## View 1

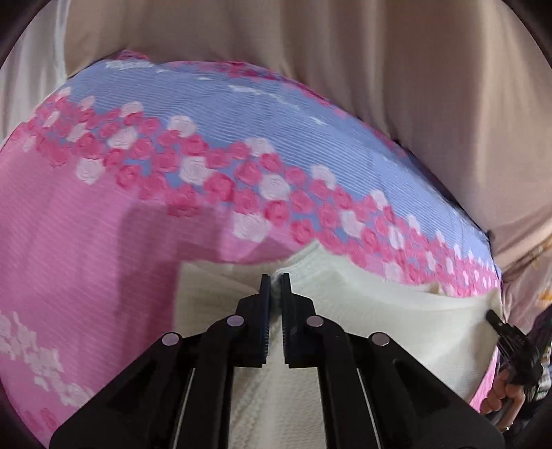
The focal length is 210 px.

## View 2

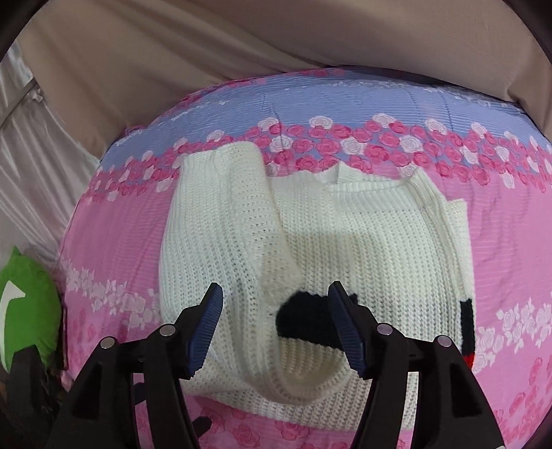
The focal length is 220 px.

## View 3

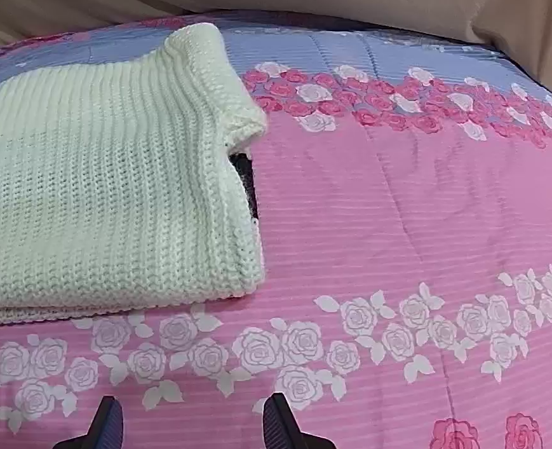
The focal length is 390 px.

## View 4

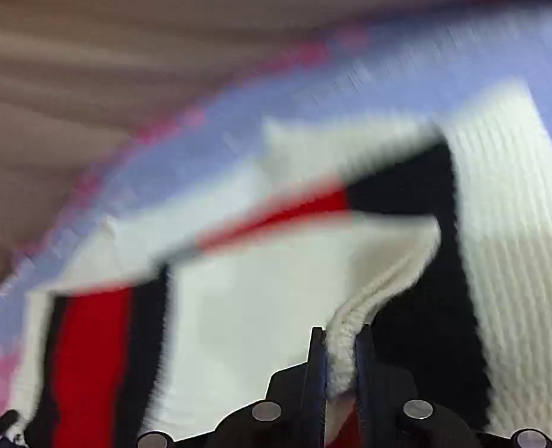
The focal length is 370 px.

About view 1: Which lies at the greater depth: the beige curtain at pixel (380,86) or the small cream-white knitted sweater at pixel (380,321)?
The beige curtain
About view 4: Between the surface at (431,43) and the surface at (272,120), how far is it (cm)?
14.8 centimeters
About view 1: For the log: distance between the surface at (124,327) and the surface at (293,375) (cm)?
14.1 centimeters
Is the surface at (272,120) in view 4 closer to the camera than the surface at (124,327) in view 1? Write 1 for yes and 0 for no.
0
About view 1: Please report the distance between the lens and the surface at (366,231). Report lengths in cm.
26.1 centimeters
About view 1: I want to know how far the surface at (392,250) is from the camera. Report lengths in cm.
26.7 centimeters
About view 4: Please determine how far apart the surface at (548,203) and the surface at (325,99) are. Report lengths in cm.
19.9 centimeters
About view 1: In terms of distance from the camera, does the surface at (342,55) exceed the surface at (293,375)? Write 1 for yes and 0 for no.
1
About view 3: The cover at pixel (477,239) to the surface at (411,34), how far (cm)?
42.4 centimeters
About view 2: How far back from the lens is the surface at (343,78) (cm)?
40.1 centimeters
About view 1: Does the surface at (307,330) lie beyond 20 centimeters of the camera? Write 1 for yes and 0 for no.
0
